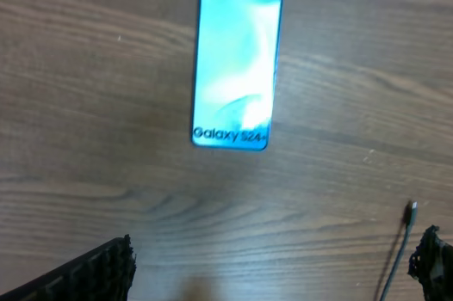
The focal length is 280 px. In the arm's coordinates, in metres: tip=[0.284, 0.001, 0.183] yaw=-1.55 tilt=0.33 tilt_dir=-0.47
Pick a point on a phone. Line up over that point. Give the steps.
Phone: at (238, 28)
Where the gripper would land: (235, 157)
Offset right in the image ≈ 0.004 m
Offset up in the image ≈ 0.121 m
Image right, in the arm's axes = (cos(yaw), sin(yaw)) = (cos(-1.55), sin(-1.55)) = (0.021, -1.000)
Image up, in the arm's axes = (-sin(yaw), cos(yaw)) = (1.000, 0.021)
Move = offset right × image right + offset up × image up = 0.004 × (0.021, -1.000) + 0.121 × (1.000, 0.021) = (0.121, -0.001) m
New position = tip + move = (0.284, 0.001) + (0.121, -0.001) = (0.405, 0.000) m
Distance to move = √(0.121² + (-0.001)²) = 0.121 m
Already lined up (within 0.02 m)? 0.121 ≥ 0.02, so no
